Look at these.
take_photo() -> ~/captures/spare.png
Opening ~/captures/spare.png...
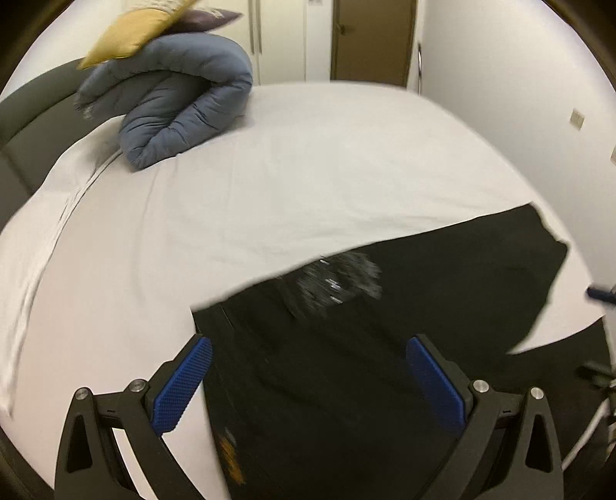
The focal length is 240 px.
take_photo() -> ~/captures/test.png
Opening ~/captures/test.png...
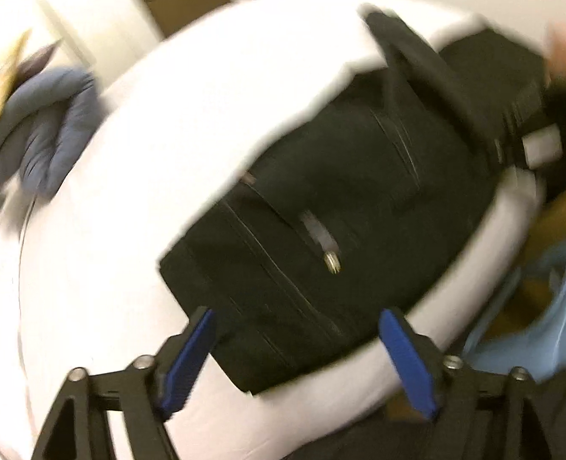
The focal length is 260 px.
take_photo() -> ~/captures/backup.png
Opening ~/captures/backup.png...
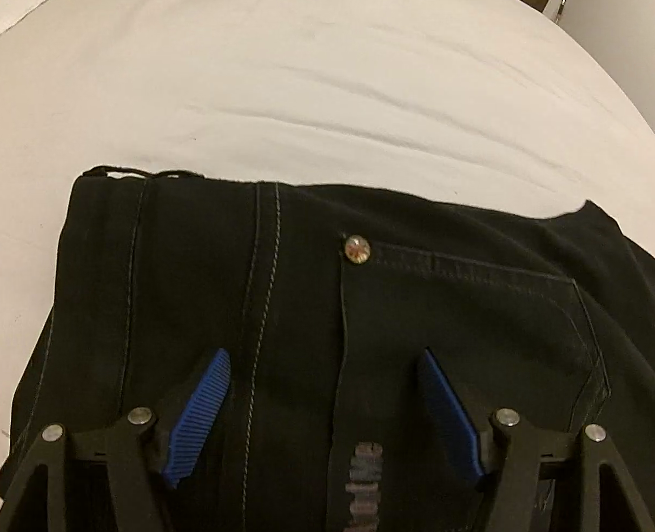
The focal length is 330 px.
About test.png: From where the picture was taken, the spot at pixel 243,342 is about 20 centimeters away.
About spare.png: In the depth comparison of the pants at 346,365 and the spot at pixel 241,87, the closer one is the pants at 346,365.
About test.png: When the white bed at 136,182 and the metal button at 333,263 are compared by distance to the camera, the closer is the metal button.
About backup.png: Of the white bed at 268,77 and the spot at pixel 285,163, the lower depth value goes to the spot at pixel 285,163.
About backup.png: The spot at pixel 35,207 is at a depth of 16 centimeters.
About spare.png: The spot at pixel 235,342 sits 26 centimeters from the camera.
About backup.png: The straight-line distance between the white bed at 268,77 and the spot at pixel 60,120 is 18 centimeters.
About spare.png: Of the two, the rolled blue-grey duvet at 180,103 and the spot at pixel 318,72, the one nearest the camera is the rolled blue-grey duvet at 180,103.
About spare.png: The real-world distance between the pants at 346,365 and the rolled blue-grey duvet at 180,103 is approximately 82 centimeters.
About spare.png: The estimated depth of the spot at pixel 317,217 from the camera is 42 centimeters.
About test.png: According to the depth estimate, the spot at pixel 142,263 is 32 centimeters from the camera.
